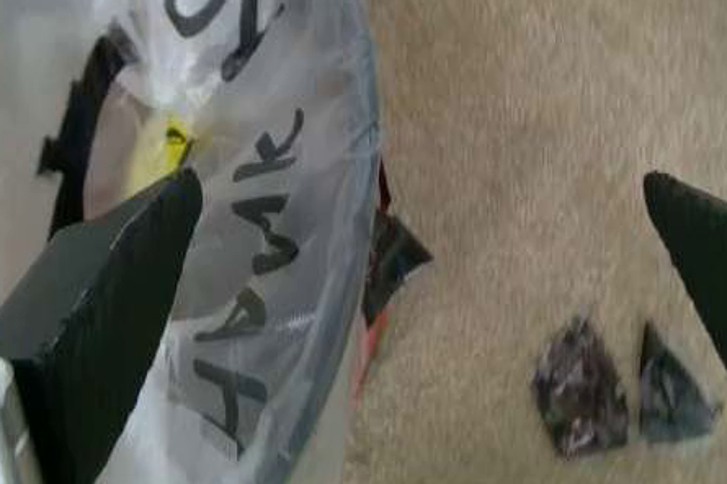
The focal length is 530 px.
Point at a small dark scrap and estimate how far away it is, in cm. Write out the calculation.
Location: (582, 401)
Endpoints: (537, 405), (617, 374)
Apparent size = √((617 − 537)² + (405 − 374)²) = 86 px
Physical size ≈ 5.5 cm
Distance = focal length × physical size / apparent size = 530 × 5.5 / 86 = 33.9 cm
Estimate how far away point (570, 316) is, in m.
0.373
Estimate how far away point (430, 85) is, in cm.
42.0
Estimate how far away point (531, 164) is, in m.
0.397
